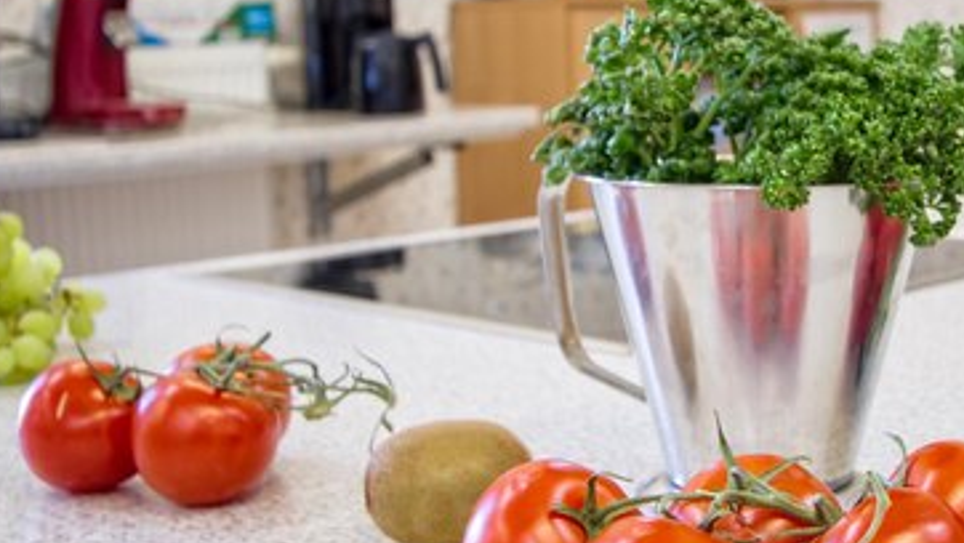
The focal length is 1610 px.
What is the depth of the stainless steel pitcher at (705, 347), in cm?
73.4
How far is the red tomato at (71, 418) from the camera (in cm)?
84.9
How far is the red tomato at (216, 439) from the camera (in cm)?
81.9
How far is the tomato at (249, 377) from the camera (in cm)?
84.5
